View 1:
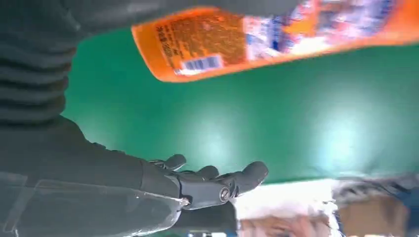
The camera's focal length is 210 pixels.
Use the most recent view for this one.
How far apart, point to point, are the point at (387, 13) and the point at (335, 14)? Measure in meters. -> roughly 0.033 m
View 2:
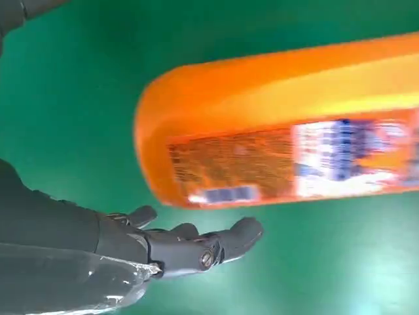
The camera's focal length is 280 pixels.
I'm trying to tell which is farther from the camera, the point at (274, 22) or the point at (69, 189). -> the point at (69, 189)
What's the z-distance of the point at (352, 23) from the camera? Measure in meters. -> roughly 0.160 m
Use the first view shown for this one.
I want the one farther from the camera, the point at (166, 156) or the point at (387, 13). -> the point at (166, 156)
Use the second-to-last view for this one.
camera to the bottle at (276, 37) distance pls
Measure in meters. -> roughly 0.152 m
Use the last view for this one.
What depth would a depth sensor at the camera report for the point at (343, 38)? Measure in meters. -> roughly 0.166 m
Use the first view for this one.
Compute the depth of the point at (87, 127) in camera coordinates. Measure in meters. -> roughly 0.401 m
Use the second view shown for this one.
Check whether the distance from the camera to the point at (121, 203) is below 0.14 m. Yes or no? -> no
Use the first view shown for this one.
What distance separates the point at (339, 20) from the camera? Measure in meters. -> roughly 0.143 m
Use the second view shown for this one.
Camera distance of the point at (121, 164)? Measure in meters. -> roughly 0.269 m
